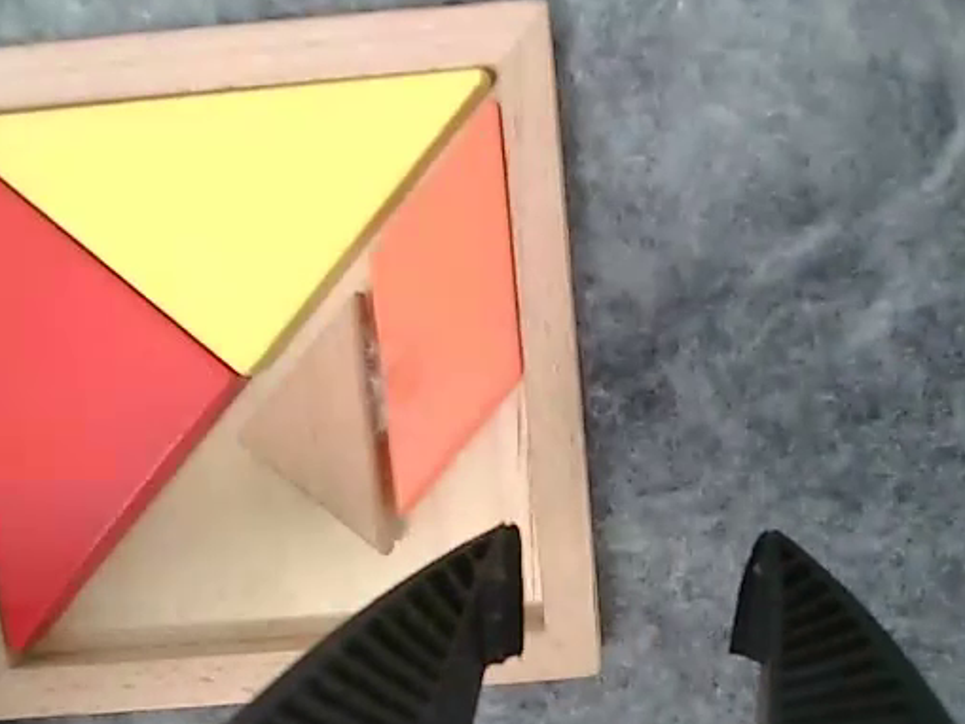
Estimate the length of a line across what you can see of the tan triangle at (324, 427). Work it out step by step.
Real span ≈ 2.8 cm
Edge pixels: (241, 439), (386, 419)
Span in the image = sqrt((386 - 241)^2 + (439 - 419)^2) = 146 px
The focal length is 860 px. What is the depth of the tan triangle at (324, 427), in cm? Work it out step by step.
Depth = focal length * real span / span in the image = 860 * 2.8 / 146 = 16.5 cm
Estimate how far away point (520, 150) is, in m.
0.156
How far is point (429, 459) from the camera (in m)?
0.165
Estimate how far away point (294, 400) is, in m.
0.165
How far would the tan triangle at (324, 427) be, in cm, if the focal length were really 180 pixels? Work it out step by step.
Depth = focal length * real span / span in the image = 180 * 2.8 / 146 = 3.5 cm
